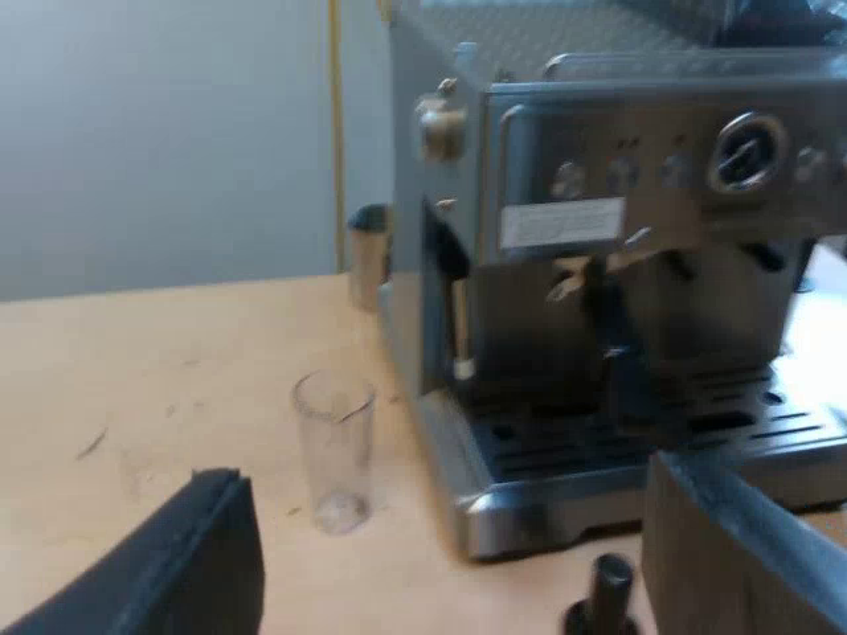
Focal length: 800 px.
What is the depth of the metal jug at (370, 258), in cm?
79.2
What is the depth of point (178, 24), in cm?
105.3
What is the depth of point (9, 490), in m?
0.59
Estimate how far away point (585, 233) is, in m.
0.44
